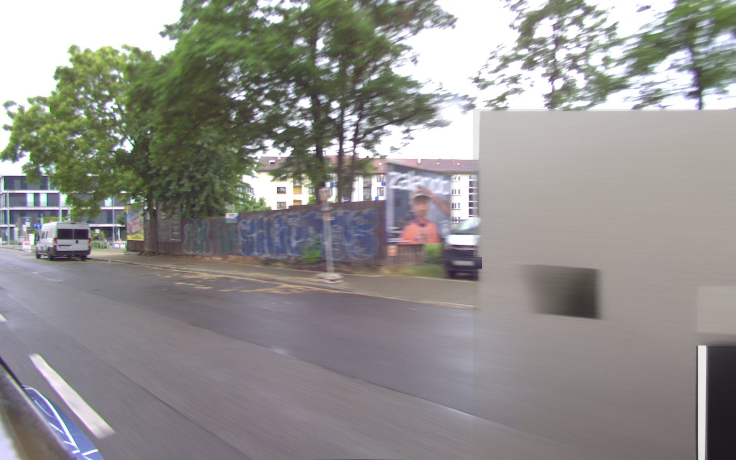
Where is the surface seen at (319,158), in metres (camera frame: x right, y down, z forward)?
(-1.64, -2.61, 14.67)

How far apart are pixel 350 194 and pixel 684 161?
242ft

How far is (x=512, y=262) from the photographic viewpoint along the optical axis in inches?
439

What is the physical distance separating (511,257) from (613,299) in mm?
3336

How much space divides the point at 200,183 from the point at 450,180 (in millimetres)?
13255

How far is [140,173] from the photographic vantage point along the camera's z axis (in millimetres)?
21340

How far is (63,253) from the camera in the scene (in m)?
24.4

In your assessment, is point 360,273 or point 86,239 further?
point 86,239

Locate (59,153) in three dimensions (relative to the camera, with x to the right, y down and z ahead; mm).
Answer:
(-16680, -4028, 21044)

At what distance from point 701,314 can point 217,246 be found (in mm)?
18576

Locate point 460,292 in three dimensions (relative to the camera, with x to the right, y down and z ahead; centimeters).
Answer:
(240, 152, 937)

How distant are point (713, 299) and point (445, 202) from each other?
27.5ft

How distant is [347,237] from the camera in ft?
43.9

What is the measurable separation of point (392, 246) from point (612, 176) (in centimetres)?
8429

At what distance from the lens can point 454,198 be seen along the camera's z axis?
14.8m

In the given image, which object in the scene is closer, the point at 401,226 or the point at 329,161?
the point at 401,226

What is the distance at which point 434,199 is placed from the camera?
13934 millimetres

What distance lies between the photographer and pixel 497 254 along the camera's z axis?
10.5m

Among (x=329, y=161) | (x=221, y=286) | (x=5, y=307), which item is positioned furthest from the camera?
(x=329, y=161)

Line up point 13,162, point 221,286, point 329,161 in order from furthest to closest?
point 13,162 → point 329,161 → point 221,286

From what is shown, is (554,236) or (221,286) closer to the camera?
(221,286)

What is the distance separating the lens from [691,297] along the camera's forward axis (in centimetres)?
738

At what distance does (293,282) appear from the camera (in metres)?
12.0
